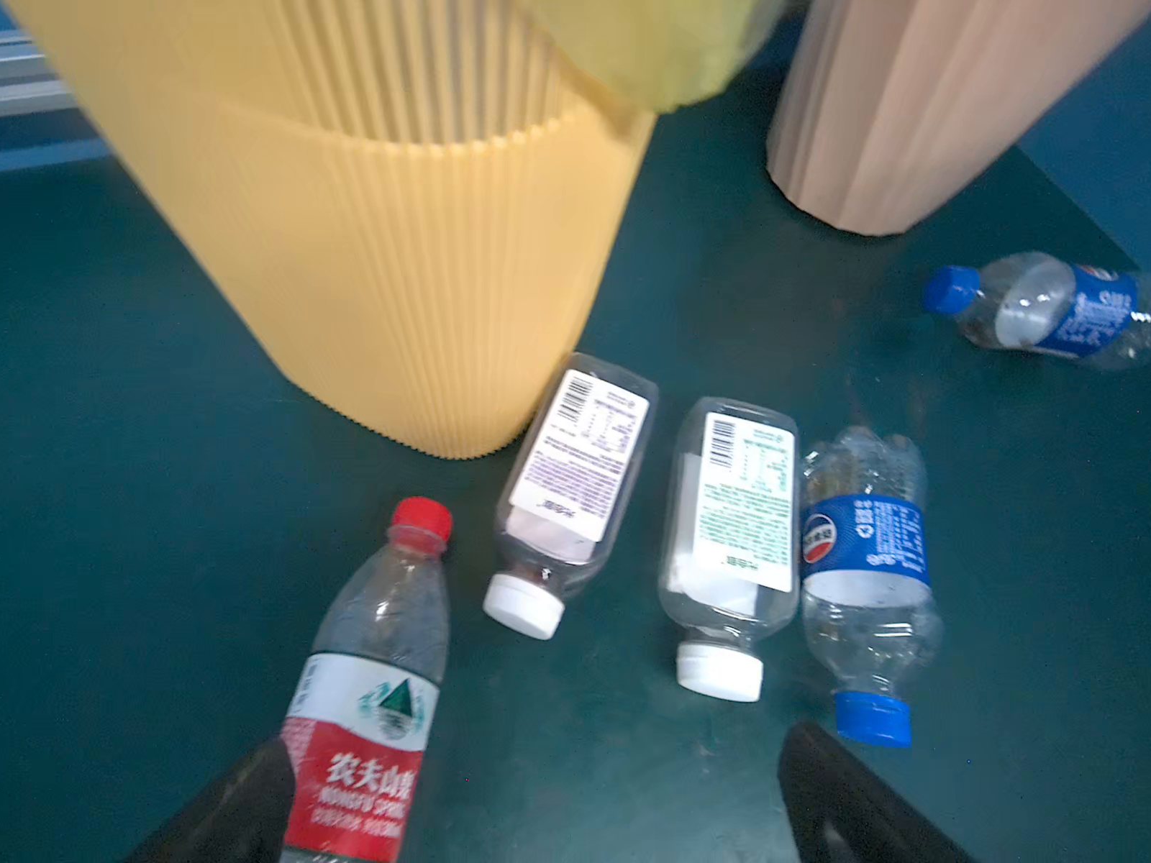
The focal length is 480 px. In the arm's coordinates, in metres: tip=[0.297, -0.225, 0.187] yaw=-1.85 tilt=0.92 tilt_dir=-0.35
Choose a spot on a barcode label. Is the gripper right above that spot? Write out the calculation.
Barcode label: at (722, 429)
Where the gripper would land: (495, 739)
Offset right in the image ≈ 0.128 m
Offset up in the image ≈ 0.149 m
Image right, in the arm's axes = (cos(yaw), sin(yaw)) = (cos(-1.85), sin(-1.85)) = (-0.276, -0.961)
Image up, in the arm's axes = (-sin(yaw), cos(yaw)) = (0.961, -0.276)
Move = offset right * image right + offset up * image up = 0.128 * (-0.276, -0.961) + 0.149 * (0.961, -0.276) = (0.108, -0.164) m
Target = tip + move = (0.297, -0.225) + (0.108, -0.164) = (0.405, -0.389) m
Distance to move = sqrt(0.108^2 + (-0.164)^2) = 0.196 m
Lined up (within 0.02 m)? 0.196 >= 0.02, so no
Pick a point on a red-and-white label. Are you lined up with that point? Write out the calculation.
Red-and-white label: at (358, 723)
Where the gripper would land: (495, 739)
Offset right in the image ≈ -0.056 m
Offset up in the image ≈ 0.007 m
Image right, in the arm's axes = (cos(yaw), sin(yaw)) = (cos(-1.85), sin(-1.85)) = (-0.276, -0.961)
Image up, in the arm's axes = (-sin(yaw), cos(yaw)) = (0.961, -0.276)
Move = offset right * image right + offset up * image up = -0.056 * (-0.276, -0.961) + 0.007 * (0.961, -0.276) = (0.022, 0.052) m
Target = tip + move = (0.297, -0.225) + (0.022, 0.052) = (0.319, -0.173) m
Distance to move = sqrt(0.022^2 + 0.052^2) = 0.056 m
Lined up (within 0.02 m)? 0.056 >= 0.02, so no
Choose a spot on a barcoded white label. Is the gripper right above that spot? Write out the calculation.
Barcoded white label: at (569, 483)
Where the gripper would land: (495, 739)
Offset right in the image ≈ 0.036 m
Offset up in the image ≈ 0.114 m
Image right, in the arm's axes = (cos(yaw), sin(yaw)) = (cos(-1.85), sin(-1.85)) = (-0.276, -0.961)
Image up, in the arm's axes = (-sin(yaw), cos(yaw)) = (0.961, -0.276)
Move = offset right * image right + offset up * image up = 0.036 * (-0.276, -0.961) + 0.114 * (0.961, -0.276) = (0.100, -0.066) m
Target = tip + move = (0.297, -0.225) + (0.100, -0.066) = (0.397, -0.291) m
Distance to move = sqrt(0.100^2 + (-0.066)^2) = 0.120 m
Lined up (within 0.02 m)? 0.120 >= 0.02, so no
